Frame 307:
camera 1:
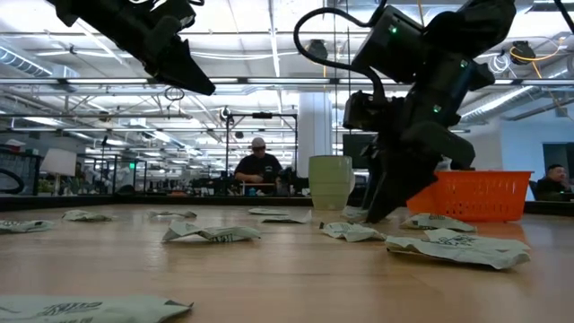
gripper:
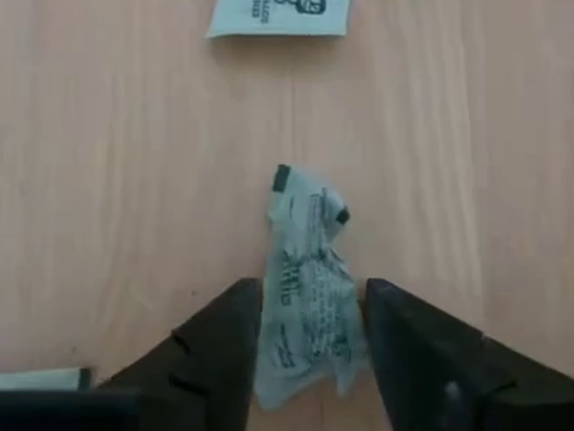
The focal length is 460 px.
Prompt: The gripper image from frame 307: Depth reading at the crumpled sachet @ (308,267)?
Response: Roughly 10.8 centimeters.

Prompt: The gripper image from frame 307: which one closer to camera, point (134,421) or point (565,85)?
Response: Point (134,421).

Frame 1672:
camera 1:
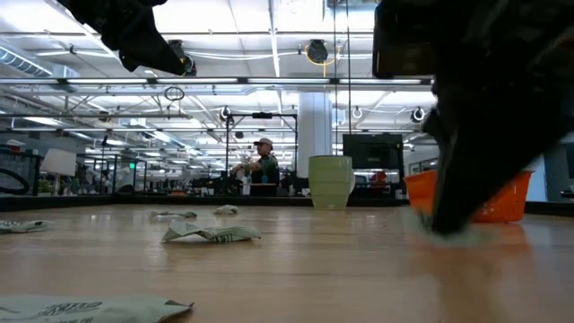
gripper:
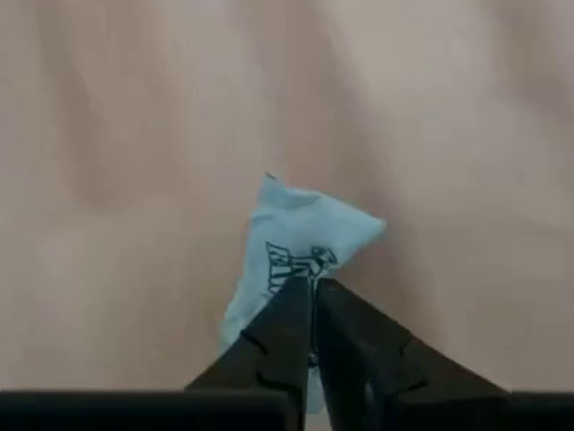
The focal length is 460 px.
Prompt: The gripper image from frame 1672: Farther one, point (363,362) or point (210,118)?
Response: Point (210,118).

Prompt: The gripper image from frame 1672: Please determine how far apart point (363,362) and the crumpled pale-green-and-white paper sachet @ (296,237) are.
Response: Roughly 4.7 centimeters.

